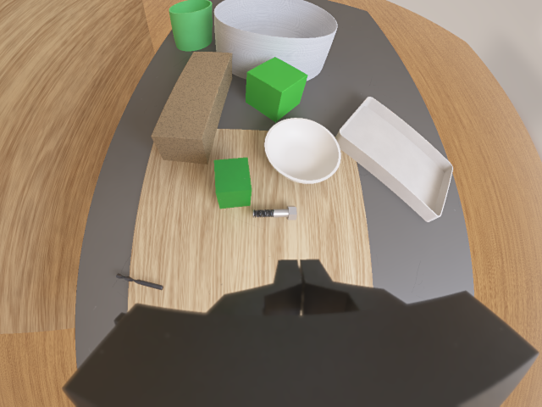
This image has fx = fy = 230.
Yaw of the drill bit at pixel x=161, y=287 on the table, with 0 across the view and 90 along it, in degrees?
7 degrees

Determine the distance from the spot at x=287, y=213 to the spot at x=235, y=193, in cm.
7 centimeters

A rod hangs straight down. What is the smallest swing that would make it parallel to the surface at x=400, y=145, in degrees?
90 degrees

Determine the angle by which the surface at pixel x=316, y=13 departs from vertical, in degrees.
0 degrees

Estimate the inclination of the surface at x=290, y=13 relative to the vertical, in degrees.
1 degree

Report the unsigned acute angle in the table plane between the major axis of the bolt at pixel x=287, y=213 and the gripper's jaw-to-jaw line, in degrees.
4 degrees

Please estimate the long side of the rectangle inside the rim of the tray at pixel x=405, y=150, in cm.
20 centimeters

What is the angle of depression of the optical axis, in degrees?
68 degrees

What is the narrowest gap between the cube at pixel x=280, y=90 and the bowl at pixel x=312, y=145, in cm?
2 centimeters

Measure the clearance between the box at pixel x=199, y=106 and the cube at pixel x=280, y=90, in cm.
3 centimeters

